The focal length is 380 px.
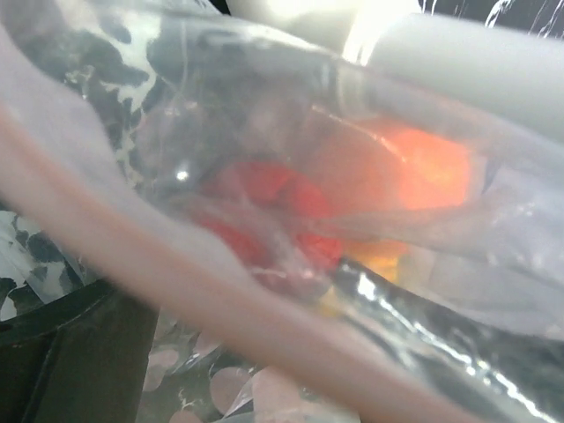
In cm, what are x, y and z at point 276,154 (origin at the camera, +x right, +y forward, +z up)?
(-0.2, 12.4, 1.8)

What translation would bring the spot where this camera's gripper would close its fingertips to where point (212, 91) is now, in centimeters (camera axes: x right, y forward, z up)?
(-0.7, -3.4, 5.6)

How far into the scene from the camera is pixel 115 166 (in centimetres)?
10.9

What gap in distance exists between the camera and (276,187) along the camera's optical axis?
125 mm

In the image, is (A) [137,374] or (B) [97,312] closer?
(B) [97,312]

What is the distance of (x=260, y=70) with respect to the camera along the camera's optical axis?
11.4 cm

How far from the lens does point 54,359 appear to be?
0.066m

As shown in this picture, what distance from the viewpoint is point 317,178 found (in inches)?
4.97

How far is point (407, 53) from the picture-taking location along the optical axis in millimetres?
87

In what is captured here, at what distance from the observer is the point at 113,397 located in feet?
0.309

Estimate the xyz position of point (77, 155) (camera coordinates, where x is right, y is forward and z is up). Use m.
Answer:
(-0.055, 0.098, 0.015)

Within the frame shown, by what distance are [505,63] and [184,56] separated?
0.080m

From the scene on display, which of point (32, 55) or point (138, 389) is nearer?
point (32, 55)

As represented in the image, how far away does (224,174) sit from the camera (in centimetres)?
12.3

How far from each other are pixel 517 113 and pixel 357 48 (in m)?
0.037

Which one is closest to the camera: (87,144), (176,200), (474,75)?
(474,75)

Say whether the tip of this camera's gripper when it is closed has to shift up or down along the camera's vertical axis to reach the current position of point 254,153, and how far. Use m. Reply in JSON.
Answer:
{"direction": "up", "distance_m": 0.038}

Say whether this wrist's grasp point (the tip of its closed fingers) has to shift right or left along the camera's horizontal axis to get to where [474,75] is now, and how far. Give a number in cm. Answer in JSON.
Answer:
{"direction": "right", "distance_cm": 5.3}

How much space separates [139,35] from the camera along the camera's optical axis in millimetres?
100

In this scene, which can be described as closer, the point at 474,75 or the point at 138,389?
the point at 474,75

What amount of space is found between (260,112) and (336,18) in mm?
37

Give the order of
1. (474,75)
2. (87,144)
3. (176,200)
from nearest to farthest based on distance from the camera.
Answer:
(474,75) < (87,144) < (176,200)

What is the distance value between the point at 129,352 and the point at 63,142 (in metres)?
0.061

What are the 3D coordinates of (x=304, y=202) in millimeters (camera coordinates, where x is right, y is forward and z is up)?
(7, 127, 3)

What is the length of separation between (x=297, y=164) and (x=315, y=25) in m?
0.043

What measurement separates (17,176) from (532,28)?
37.5 centimetres

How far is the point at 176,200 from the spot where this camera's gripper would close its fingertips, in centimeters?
4.1
